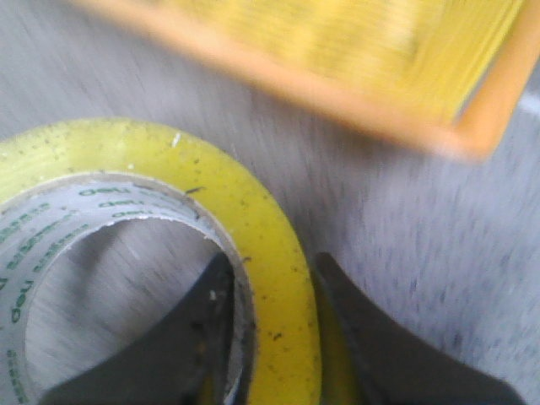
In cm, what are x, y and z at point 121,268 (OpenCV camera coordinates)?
(-7.0, 3.9, 19.6)

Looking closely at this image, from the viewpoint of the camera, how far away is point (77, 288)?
196mm

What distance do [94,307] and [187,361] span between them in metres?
0.149

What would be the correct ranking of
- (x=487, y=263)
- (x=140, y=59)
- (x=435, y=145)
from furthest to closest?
(x=140, y=59) > (x=487, y=263) > (x=435, y=145)

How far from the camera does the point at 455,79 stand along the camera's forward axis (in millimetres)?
156

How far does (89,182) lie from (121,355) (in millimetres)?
51

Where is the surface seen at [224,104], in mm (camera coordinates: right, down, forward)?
(-25, -43, 220)

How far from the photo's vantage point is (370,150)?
202 mm

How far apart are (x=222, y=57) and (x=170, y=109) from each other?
8.2cm

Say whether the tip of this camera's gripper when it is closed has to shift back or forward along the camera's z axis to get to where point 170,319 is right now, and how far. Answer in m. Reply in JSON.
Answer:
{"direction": "back", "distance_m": 0.038}

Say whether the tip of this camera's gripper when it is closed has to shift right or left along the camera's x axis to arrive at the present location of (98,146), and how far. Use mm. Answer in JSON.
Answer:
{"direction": "left", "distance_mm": 42}

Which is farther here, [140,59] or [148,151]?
[140,59]

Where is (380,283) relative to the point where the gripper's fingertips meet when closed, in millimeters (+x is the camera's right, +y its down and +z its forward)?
(48, 9, 65)

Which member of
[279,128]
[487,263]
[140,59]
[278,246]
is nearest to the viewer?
[278,246]

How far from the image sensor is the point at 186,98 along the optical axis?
0.735ft

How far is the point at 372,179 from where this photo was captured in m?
0.197

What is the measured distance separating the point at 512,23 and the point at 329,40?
91 mm

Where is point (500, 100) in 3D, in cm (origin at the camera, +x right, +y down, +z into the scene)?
(7.3, -2.7, 13.4)

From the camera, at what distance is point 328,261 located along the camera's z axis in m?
0.108

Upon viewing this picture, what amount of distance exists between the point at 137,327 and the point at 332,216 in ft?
0.332

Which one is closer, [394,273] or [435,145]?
[435,145]

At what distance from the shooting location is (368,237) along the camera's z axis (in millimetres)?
189

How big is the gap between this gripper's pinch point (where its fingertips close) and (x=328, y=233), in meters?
0.080

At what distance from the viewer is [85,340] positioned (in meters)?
0.188

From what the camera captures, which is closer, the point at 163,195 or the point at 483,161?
the point at 163,195

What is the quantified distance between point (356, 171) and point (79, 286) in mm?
141

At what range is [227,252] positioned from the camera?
100mm
